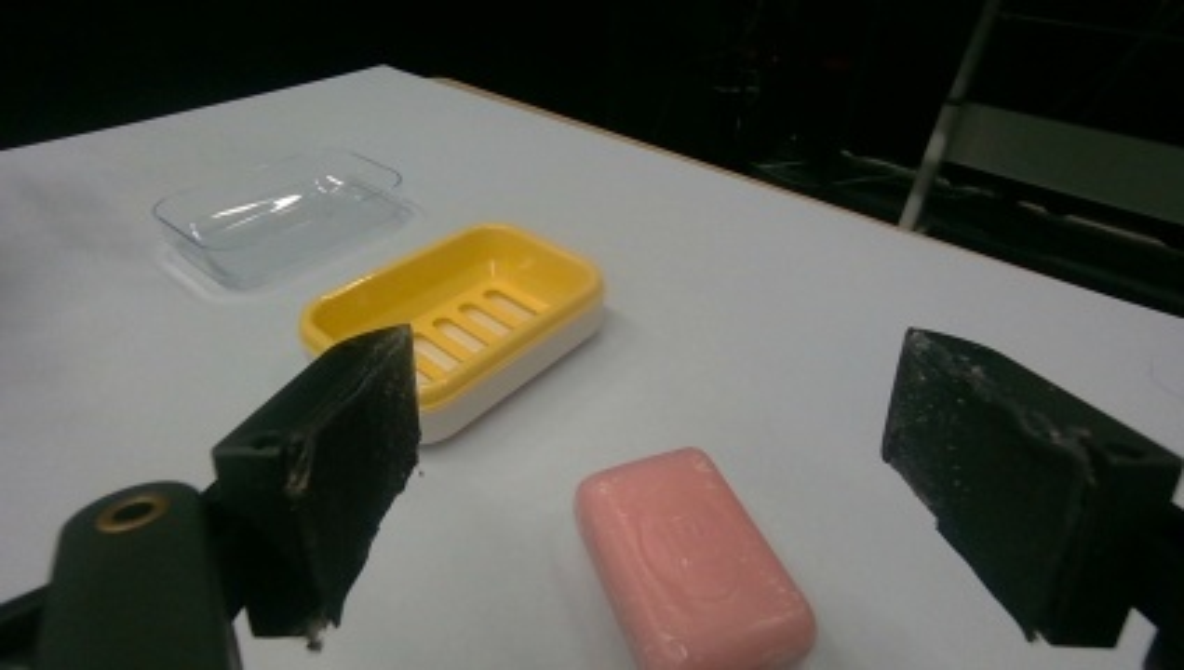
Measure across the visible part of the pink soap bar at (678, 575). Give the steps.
Actual size: about 5.1 cm
Edge pixels: (613, 603), (763, 540)
Size in the image = sqrt((763 - 613)^2 + (603 - 540)^2) = 163 px
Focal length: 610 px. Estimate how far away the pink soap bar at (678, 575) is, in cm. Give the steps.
Distance = focal length * actual size / size in the image = 610 * 5.1 / 163 = 19.1 cm
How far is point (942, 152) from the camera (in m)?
1.516
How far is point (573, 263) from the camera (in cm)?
31.3
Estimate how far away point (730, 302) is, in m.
0.350
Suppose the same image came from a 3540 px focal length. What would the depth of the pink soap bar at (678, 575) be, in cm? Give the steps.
Distance = focal length * actual size / size in the image = 3540 * 5.1 / 163 = 110.8 cm
